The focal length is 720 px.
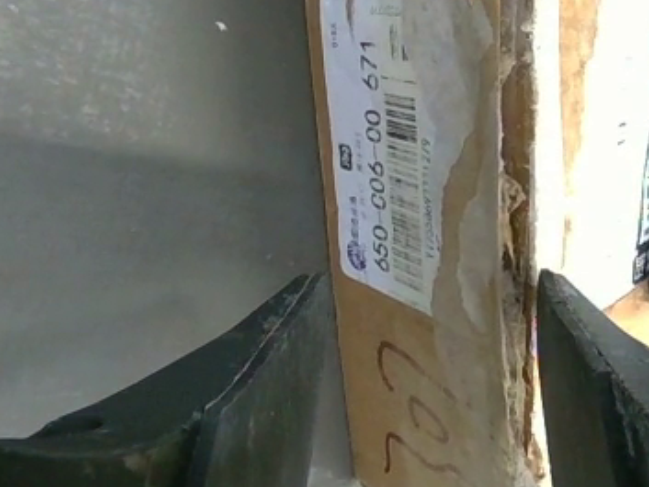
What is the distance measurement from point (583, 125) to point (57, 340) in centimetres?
11.8

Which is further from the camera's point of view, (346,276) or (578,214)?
(346,276)

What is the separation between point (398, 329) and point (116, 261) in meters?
0.070

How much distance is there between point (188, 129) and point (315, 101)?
36mm

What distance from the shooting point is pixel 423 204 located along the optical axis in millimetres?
160

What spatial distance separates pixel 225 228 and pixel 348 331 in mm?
50

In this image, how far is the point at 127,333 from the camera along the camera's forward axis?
170mm

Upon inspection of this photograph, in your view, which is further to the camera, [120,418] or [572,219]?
[572,219]

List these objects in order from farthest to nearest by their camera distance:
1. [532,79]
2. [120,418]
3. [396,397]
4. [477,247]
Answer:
1. [396,397]
2. [477,247]
3. [532,79]
4. [120,418]

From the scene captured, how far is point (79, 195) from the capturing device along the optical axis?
0.509 feet

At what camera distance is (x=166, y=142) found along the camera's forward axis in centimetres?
16.4

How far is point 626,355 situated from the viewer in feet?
0.309

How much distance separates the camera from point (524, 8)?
0.124m

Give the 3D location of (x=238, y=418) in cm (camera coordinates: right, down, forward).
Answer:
(-1.0, 2.1, 8.8)

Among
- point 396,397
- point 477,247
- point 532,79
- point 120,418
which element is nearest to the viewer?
point 120,418

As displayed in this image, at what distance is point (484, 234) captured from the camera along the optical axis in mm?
147

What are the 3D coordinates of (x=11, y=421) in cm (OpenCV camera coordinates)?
(-6.3, 3.6, 15.9)

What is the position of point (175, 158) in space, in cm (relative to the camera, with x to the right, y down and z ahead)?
(-3.3, -1.9, 16.6)

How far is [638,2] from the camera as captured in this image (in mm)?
140

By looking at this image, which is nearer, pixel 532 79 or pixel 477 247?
pixel 532 79

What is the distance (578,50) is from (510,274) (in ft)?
0.154

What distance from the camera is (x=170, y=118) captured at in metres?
0.163

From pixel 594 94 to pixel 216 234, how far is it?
9.4cm
